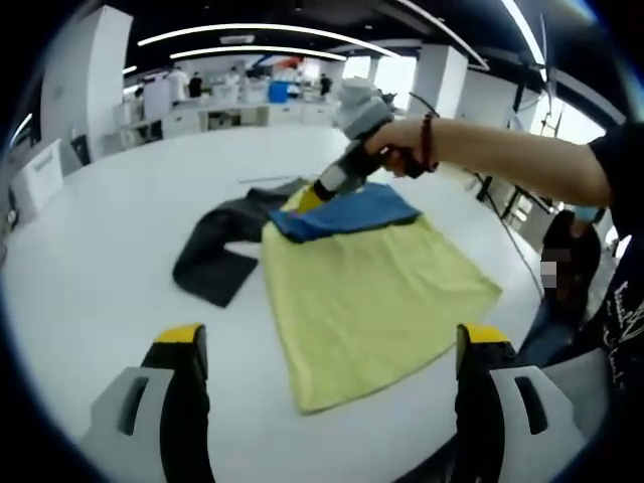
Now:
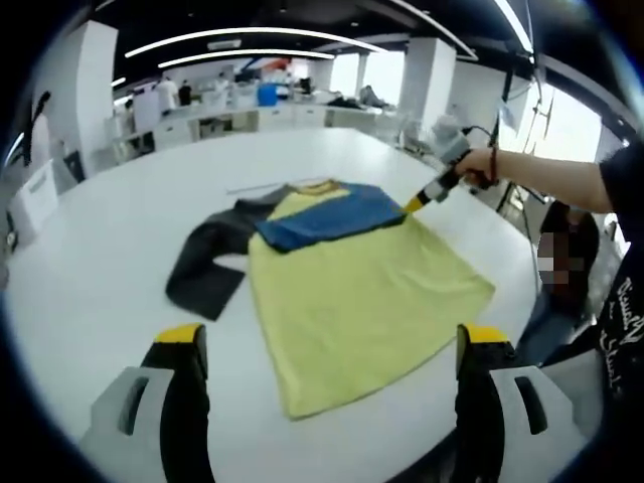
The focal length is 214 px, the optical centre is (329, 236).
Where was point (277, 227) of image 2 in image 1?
[291, 218]
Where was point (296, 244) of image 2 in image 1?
[310, 235]
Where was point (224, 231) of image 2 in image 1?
[237, 219]
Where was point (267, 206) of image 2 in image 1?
[280, 197]
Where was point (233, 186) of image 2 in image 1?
[246, 176]
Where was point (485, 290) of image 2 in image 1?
[492, 292]
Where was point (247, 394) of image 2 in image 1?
[256, 386]
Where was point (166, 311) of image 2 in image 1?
[172, 296]
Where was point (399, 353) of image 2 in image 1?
[412, 348]
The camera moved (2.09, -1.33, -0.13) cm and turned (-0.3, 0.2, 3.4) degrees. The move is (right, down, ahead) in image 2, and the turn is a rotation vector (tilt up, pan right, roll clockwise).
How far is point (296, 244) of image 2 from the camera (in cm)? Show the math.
In image 1: (310, 235)
Lens distortion: small
Corrected for the turn = (310, 235) rotated by (0.3, -0.2, -3.4) degrees = (309, 235)
Parallax in x = 309 - 296 = 13 px
Pixels from centre = 309 - 329 = -20 px
Depth = (focal length · move right - pixels from centre · move ahead) / parallax = (214 · 2.09 - (-20) · (-0.13)) / 13 = (447.26 - 2.6) / 13 = 444.66 / 13 = 34.2 cm
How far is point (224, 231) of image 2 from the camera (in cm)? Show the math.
In image 1: (237, 219)
Lens distortion: too large to triangulate
Depth ≈ 32.3 cm
